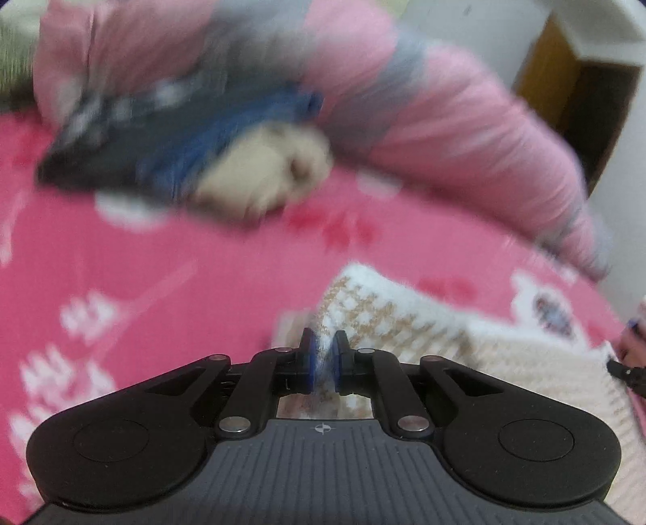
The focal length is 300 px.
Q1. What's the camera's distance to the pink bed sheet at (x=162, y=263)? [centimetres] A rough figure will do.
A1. Looks like 23 centimeters.

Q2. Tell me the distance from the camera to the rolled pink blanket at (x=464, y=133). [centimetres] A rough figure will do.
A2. It's about 48 centimeters away.

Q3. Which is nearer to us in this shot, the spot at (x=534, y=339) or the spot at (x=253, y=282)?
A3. The closer one is the spot at (x=253, y=282).

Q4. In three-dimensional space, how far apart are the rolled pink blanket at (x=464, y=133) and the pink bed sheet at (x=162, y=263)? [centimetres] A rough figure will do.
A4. They're about 53 centimeters apart.

